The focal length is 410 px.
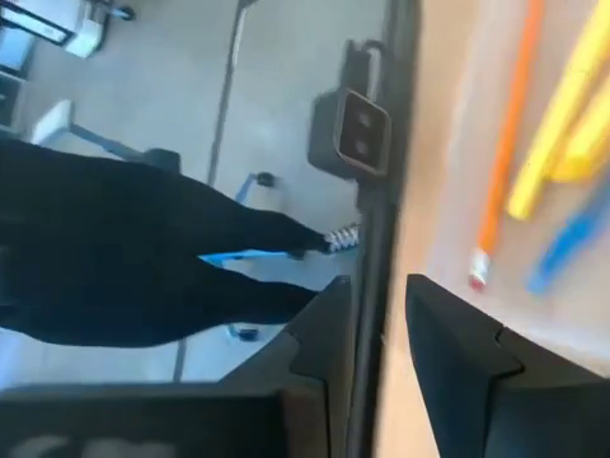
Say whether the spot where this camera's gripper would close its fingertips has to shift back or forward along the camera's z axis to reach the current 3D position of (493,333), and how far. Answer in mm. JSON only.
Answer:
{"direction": "back", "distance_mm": 39}

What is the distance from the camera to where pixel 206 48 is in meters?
2.516

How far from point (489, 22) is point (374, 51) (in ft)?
0.261

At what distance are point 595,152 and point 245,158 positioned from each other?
184.9 centimetres

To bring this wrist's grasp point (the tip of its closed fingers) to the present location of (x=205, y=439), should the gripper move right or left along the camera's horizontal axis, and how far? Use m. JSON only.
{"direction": "left", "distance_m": 0.029}

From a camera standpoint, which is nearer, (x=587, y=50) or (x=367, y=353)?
(x=587, y=50)

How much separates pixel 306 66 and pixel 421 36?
1.577 meters

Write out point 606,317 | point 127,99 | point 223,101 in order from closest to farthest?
point 606,317
point 223,101
point 127,99

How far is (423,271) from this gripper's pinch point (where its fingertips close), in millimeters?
144

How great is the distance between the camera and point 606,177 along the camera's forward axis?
0.175m

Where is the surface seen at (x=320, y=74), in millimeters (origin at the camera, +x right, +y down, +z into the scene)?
(68, -635, 1672)

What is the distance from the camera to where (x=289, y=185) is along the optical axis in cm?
167.0

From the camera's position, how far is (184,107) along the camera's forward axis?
2.568 metres

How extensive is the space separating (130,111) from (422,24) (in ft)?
11.041

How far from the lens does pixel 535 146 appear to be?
0.649 ft

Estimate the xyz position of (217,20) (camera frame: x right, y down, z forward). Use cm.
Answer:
(-51.6, -124.5, 248.2)

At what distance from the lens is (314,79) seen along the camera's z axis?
1.693 meters

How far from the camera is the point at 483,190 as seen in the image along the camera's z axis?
22.1 centimetres

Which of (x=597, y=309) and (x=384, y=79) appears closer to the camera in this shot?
(x=597, y=309)

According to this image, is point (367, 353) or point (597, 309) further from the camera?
point (367, 353)

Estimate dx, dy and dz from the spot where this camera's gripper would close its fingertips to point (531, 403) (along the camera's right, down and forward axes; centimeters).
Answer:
(0.7, 0.4, -5.9)

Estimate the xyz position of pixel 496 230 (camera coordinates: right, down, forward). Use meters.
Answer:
(0.103, 0.001, 0.211)

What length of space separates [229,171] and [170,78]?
1.202 meters

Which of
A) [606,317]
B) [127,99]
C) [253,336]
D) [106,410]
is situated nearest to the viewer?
[106,410]

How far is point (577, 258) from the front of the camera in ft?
0.587

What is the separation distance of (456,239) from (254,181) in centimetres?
160.4

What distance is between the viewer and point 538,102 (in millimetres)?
205
